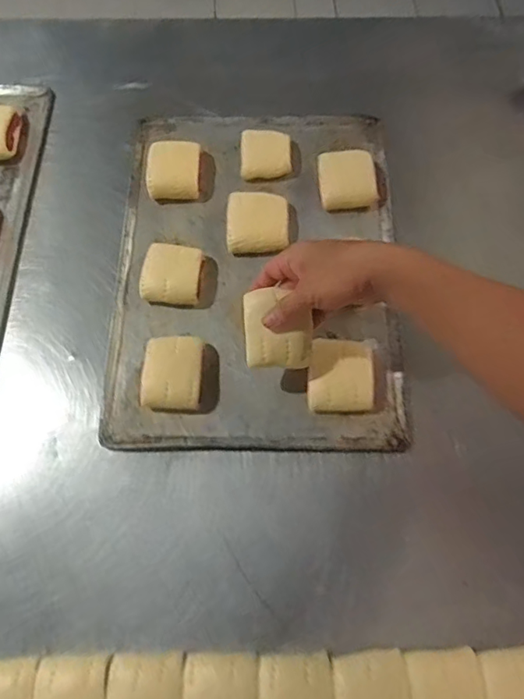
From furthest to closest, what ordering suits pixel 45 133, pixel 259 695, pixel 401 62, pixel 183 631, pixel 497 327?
pixel 401 62
pixel 45 133
pixel 183 631
pixel 259 695
pixel 497 327

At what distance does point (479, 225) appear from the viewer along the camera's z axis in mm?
694

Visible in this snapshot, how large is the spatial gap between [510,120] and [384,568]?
0.577 meters

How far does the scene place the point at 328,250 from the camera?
47.5 centimetres

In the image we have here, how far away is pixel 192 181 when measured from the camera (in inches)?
26.26

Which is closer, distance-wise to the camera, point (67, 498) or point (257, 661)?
point (257, 661)

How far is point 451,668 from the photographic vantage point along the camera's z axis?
1.526 ft

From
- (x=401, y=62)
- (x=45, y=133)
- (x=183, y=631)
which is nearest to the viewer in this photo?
(x=183, y=631)

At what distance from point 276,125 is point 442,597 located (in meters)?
0.594

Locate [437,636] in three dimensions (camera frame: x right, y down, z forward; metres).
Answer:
(0.162, 0.265, 0.493)

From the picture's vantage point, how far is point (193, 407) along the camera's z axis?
562mm

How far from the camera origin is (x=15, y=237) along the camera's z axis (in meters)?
0.661

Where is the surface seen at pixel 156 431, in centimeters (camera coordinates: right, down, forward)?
(-11.3, 8.7, 56.9)

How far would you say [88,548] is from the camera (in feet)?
1.760

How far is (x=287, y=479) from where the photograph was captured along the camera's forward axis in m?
0.551

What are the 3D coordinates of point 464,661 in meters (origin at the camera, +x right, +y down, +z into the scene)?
(0.177, 0.274, 0.467)

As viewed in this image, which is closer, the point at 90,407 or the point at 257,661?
the point at 257,661

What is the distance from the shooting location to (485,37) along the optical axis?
80.6 centimetres

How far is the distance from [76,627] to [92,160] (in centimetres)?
56.0

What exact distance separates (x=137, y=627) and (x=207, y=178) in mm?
522

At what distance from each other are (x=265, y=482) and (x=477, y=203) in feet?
1.508

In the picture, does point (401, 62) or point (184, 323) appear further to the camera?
point (401, 62)

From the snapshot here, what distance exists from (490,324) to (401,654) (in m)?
0.303
